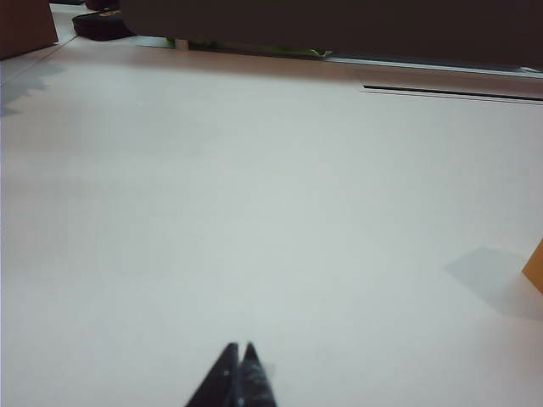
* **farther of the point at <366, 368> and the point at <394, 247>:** The point at <394, 247>
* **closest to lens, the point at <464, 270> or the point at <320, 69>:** The point at <464, 270>
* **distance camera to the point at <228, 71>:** 66cm
